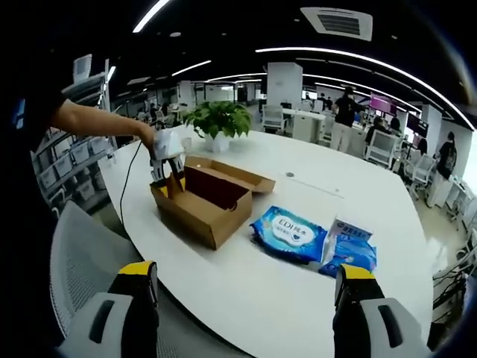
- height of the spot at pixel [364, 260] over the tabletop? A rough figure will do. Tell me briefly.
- It's 62 millimetres up.
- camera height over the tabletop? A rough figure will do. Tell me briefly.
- It's 320 millimetres up.
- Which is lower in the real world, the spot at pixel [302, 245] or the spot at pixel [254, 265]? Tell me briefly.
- The spot at pixel [254, 265] is lower.
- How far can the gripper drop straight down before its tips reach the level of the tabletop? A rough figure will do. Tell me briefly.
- The drop is 202 millimetres.
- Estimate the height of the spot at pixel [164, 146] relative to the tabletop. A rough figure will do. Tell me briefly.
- It's 220 millimetres up.
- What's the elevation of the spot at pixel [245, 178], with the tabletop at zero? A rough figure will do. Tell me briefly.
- Its height is 21 millimetres.
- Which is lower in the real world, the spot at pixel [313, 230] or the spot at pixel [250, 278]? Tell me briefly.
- It's the spot at pixel [250, 278].
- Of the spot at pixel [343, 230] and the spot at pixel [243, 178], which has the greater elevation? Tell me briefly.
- It's the spot at pixel [343, 230].
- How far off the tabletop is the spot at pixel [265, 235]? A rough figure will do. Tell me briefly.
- Its height is 32 millimetres.
